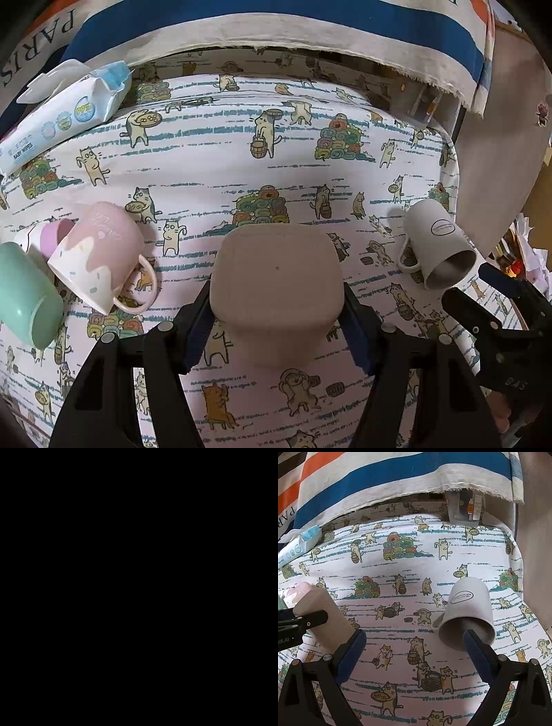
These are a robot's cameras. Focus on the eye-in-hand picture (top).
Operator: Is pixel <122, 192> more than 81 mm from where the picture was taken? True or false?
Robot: True.
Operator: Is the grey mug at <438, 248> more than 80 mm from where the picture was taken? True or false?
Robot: True.
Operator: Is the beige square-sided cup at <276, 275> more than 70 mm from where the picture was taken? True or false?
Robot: True.
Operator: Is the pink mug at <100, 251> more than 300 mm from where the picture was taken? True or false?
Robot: False.
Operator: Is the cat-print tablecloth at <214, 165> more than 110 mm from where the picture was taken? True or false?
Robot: True.
